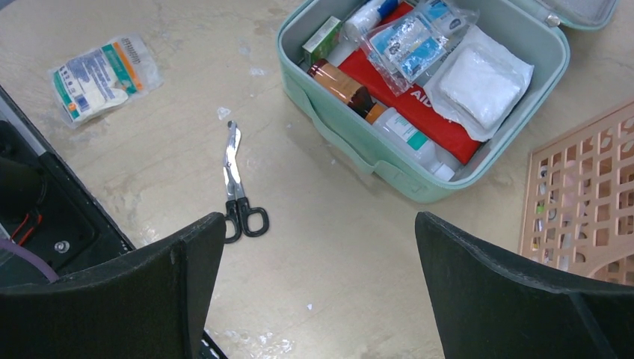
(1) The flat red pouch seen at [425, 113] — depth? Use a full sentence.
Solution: Measured from the camera, the flat red pouch seen at [425, 113] is 379mm away.
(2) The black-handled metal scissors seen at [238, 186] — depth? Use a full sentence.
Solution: Measured from the camera, the black-handled metal scissors seen at [238, 186] is 382mm away.
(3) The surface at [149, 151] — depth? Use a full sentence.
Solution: Measured from the camera, the surface at [149, 151] is 394mm away.
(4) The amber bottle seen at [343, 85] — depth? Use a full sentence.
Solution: Measured from the camera, the amber bottle seen at [343, 85] is 356mm away.
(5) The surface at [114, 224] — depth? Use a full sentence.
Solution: Measured from the camera, the surface at [114, 224] is 375mm away.
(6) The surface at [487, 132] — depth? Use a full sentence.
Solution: Measured from the camera, the surface at [487, 132] is 359mm away.
